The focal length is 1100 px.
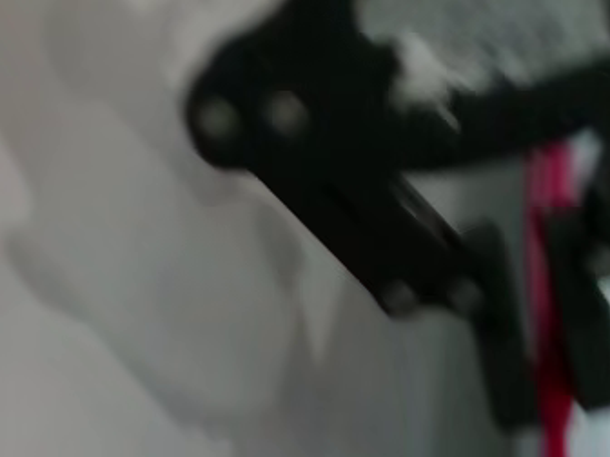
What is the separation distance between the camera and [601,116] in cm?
17.3

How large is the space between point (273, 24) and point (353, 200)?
0.031 metres

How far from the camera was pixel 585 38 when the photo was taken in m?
0.170

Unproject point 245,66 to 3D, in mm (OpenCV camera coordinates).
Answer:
(-9, -25, 173)

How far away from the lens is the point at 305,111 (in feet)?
0.572

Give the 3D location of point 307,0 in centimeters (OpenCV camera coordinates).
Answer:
(0.0, -3.5, 17.0)

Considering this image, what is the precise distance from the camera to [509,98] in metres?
0.173

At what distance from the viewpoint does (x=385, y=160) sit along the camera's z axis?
177 millimetres

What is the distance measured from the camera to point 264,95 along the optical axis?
0.572 ft

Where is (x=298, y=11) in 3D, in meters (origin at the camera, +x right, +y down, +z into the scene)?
(-0.001, -0.033, 0.170)

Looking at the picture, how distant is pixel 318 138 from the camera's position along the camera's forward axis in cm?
17.6

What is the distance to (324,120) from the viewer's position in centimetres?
17.5

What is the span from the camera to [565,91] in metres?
0.172
